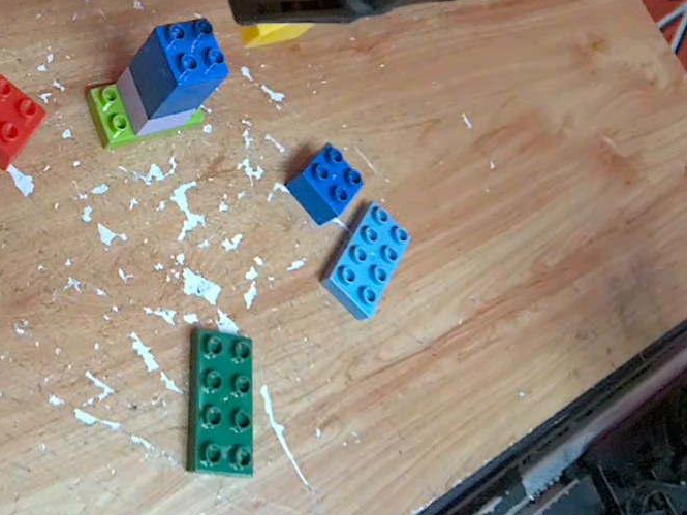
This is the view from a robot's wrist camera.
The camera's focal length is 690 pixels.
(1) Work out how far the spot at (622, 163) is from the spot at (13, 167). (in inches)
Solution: 18.9
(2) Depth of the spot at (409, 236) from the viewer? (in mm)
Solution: 478
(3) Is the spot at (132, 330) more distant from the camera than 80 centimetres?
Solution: no
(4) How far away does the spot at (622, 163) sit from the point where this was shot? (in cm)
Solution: 63.4
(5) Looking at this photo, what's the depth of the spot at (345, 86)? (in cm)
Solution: 48.1
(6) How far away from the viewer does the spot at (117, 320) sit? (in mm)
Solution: 340
